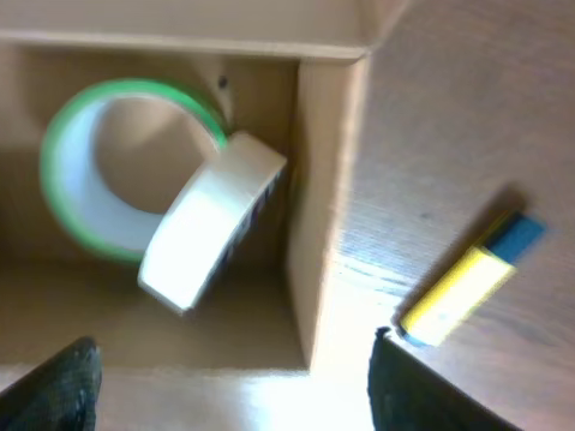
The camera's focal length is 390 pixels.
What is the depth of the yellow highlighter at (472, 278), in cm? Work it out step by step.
Actual size ~ 11.5 cm
Opposite edges: (406, 340), (535, 220)
Size in pixels = sqrt((535 - 406)**2 + (340 - 220)**2) = 176 px
Depth = focal length * actual size / size in pixels = 390 * 11.5 / 176 = 25.5 cm
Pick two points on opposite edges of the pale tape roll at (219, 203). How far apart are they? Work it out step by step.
Actual size ~ 8.7 cm
Opposite edges: (157, 295), (260, 142)
Size in pixels = sqrt((260 - 157)**2 + (295 - 142)**2) = 184 px
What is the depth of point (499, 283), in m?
0.279
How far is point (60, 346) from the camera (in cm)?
18.1
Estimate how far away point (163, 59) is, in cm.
21.6
